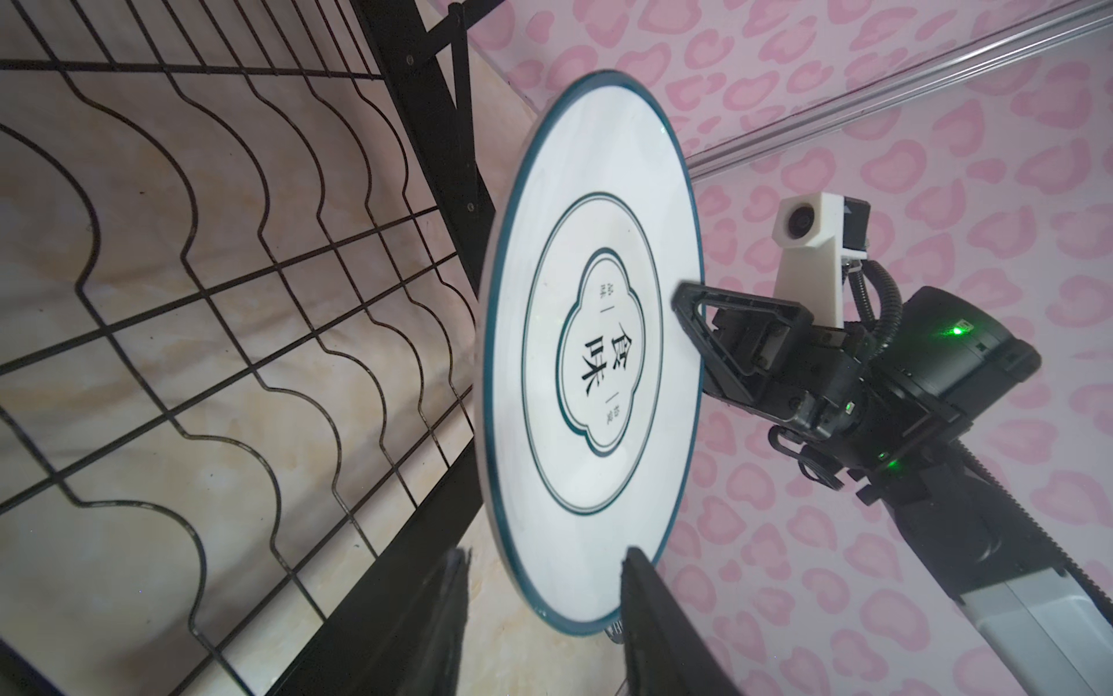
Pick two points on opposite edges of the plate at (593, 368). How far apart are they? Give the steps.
Actual size ≈ 18.0 cm
Edge pixels: (586, 633), (593, 73)
Size in pixels = √((593 - 586)² + (633 - 73)²) = 560 px
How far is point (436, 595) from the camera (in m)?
0.077
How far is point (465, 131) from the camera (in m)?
0.267
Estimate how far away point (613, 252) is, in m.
0.173
